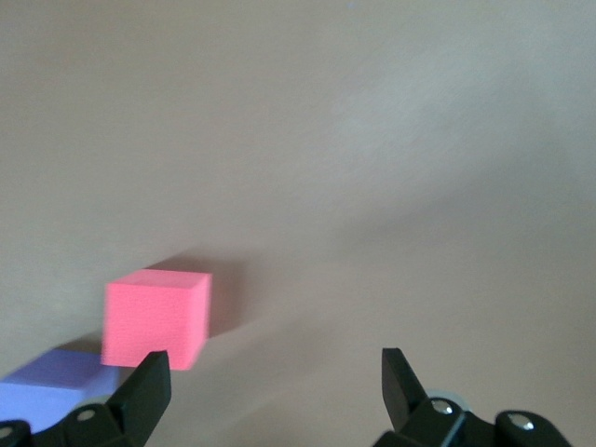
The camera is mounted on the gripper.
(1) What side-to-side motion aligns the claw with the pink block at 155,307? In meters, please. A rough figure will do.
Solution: 0.09 meters to the left
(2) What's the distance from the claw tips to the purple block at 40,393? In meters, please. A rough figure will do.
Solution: Roughly 0.20 meters
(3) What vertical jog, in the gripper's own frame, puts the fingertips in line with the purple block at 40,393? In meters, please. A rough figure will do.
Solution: 0.07 meters down
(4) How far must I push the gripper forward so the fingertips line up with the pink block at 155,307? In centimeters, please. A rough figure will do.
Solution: Roughly 9 centimeters
